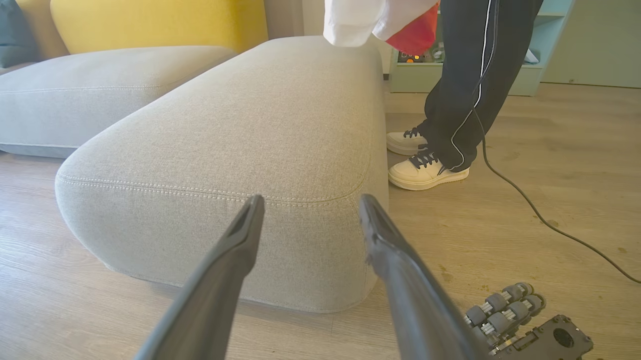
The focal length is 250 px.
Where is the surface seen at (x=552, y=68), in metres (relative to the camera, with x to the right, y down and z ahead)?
(1.522, -0.680, 1.527)

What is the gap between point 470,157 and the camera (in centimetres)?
74.4

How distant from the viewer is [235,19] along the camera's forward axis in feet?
3.377

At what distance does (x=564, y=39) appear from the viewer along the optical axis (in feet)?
4.650

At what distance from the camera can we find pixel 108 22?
43.25 inches

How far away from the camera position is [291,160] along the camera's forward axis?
0.335 meters

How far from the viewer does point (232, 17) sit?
3.343 feet

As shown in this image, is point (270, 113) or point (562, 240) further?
point (562, 240)

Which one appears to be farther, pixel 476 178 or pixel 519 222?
pixel 476 178

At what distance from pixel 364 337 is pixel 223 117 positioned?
1.618 feet

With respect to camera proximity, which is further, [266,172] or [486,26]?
[486,26]

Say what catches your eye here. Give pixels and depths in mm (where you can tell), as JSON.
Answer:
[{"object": "black cable", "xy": [526, 198]}, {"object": "yellow backrest", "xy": [149, 20], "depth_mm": 1063}]

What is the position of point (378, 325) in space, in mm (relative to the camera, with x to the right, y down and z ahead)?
(122, 310, 494)

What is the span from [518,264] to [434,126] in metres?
0.429

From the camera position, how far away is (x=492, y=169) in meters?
0.875

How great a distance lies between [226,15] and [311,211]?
1.061 m

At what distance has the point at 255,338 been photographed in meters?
0.482

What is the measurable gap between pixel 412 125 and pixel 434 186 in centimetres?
47.0
